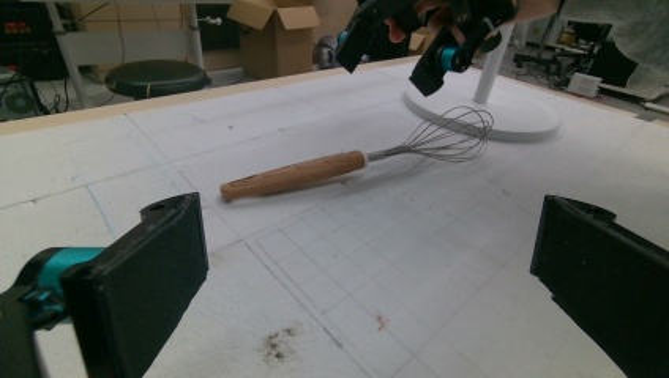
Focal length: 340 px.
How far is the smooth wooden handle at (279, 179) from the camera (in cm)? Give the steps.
Physical size ~ 12.1 cm
Opposite edges: (221, 194), (365, 158)
Apparent size = sqrt((365 - 221)**2 + (194 - 158)**2) = 148 px
Distance from the camera = focal length * physical size / apparent size = 340 * 12.1 / 148 = 27.8 cm
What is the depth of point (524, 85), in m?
0.629
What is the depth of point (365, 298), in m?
0.200
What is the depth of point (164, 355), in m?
0.162
